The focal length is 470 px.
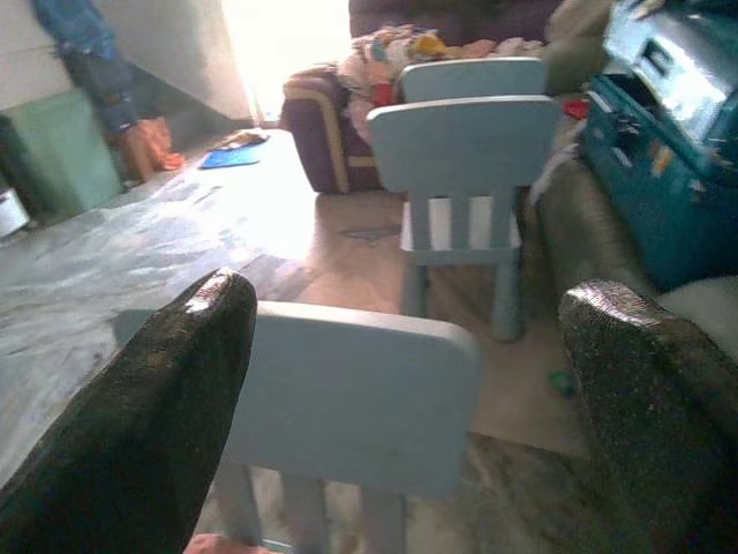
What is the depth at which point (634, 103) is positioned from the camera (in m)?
0.816

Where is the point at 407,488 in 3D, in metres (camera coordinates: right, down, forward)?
(0.039, 0.221, 0.468)

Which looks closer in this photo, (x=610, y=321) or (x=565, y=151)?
(x=610, y=321)

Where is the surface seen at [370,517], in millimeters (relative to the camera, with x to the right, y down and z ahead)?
(2, 269, 504)

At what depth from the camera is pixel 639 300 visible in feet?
0.279

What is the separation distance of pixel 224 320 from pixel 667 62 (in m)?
0.861

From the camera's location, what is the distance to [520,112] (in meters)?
0.903

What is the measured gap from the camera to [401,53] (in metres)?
1.880

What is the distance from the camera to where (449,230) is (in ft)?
3.688

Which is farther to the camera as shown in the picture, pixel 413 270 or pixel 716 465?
pixel 413 270

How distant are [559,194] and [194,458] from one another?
113.4 centimetres

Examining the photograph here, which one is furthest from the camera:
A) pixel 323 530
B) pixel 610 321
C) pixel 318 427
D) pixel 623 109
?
pixel 623 109

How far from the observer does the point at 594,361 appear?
0.088 m

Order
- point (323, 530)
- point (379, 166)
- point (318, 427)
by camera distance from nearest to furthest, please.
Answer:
point (318, 427)
point (323, 530)
point (379, 166)

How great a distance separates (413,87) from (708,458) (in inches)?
51.87

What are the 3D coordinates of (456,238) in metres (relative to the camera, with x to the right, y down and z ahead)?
(0.208, -0.073, 1.121)

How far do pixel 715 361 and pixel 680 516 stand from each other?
0.074 feet

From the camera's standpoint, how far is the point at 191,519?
2.85 inches

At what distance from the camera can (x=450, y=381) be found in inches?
15.99

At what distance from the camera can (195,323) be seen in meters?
0.074

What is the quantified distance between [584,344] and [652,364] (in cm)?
2.2

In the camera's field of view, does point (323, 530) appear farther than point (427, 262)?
No
